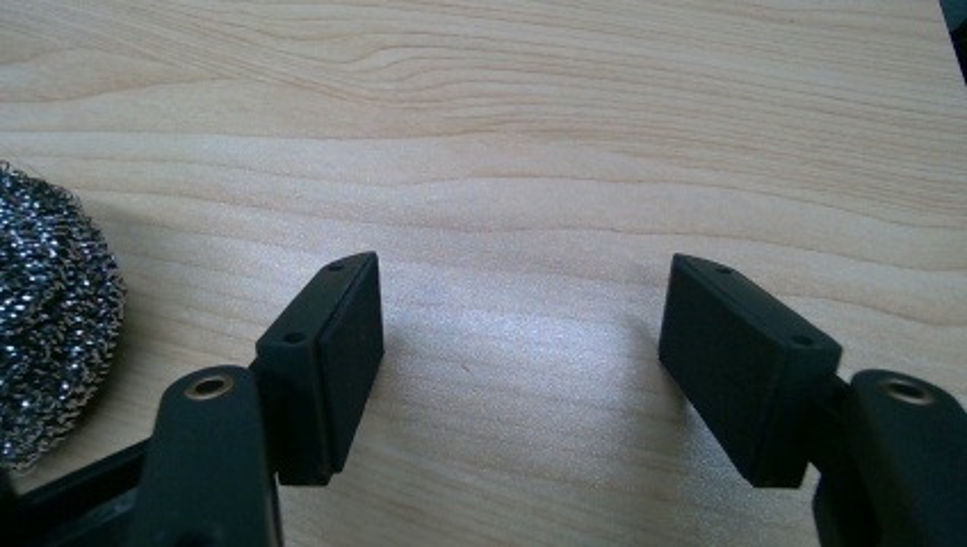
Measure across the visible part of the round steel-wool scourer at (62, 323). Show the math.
Physical size ~ 4.6 cm
Endpoints: (62, 190), (62, 438)
Size in pixels = 438 - 190 = 248 px
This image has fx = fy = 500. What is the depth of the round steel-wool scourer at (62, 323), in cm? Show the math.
Depth = focal length * physical size / size in pixels = 500 * 4.6 / 248 = 9.3 cm
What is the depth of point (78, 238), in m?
0.09
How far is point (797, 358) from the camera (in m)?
0.06
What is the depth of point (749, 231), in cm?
12.6
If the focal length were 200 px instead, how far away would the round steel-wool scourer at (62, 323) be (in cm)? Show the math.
Depth = focal length * physical size / size in pixels = 200 * 4.6 / 248 = 3.7 cm
